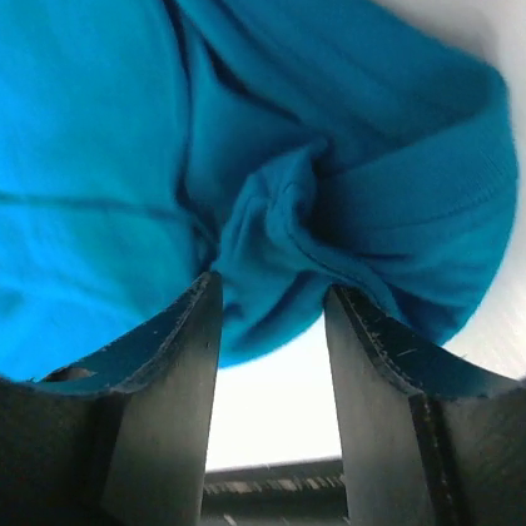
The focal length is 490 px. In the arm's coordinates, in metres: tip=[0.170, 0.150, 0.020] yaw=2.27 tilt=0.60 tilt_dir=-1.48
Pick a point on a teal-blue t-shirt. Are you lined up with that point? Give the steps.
Teal-blue t-shirt: at (117, 113)
Where the gripper would land, going straight down: (276, 279)
Gap right in the picture ≈ -0.062 m
Gap up in the picture ≈ 0.042 m
Picture right, in the arm's axes = (cos(yaw), sin(yaw)) = (cos(2.27), sin(2.27)) = (-0.644, 0.765)
Picture up, in the arm's axes = (-sin(yaw), cos(yaw)) = (-0.765, -0.644)
Move = gap right × picture right + gap up × picture up = -0.062 × (-0.644, 0.765) + 0.042 × (-0.765, -0.644) = (0.008, -0.074) m
New position = tip + move = (0.170, 0.150) + (0.008, -0.074) = (0.178, 0.076) m
Length of the move = √(0.008² + (-0.074)²) = 0.074 m
Lined up (within 0.02 m)? 0.074 ≥ 0.02, so no
